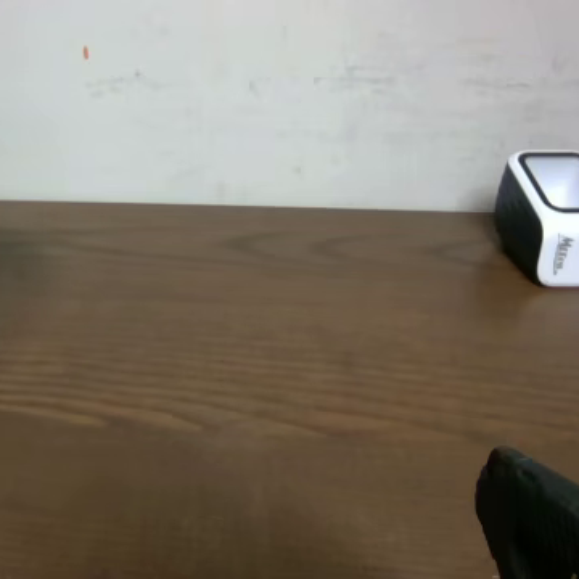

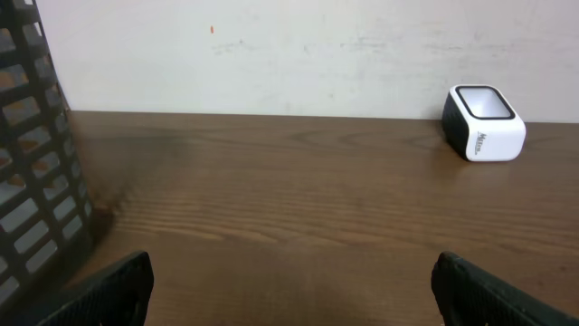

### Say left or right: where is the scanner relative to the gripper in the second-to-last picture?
right

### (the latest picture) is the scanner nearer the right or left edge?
right

